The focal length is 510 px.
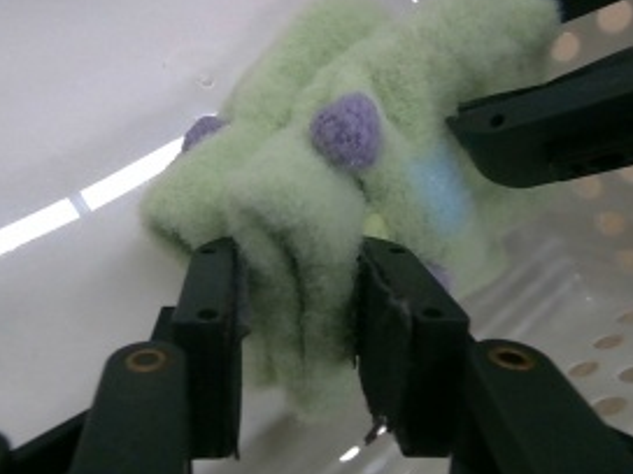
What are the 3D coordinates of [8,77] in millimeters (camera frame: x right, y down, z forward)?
(-83, -43, 128)

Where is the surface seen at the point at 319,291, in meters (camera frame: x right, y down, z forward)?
(0.000, 0.010, 0.094)

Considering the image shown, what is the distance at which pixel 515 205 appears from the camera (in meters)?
0.13

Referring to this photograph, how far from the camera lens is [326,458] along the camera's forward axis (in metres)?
0.15

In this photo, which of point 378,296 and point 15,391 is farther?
point 15,391

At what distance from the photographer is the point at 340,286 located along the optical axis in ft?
0.31

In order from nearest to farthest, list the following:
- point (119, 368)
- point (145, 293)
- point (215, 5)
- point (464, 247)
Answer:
1. point (119, 368)
2. point (464, 247)
3. point (145, 293)
4. point (215, 5)

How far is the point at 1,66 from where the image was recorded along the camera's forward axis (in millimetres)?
128

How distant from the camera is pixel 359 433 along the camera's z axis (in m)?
0.15

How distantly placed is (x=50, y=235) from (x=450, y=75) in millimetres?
104

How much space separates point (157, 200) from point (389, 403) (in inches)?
2.21

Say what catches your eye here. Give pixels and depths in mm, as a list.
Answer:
- pale green fuzzy sock (315, 196): 89 mm

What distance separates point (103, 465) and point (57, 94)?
0.386 feet

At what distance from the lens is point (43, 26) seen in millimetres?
135

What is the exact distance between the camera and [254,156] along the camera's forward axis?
0.09 metres

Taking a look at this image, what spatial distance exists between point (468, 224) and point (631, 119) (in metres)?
0.03

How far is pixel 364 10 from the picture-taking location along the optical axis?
113 mm

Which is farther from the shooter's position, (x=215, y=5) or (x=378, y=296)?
(x=215, y=5)
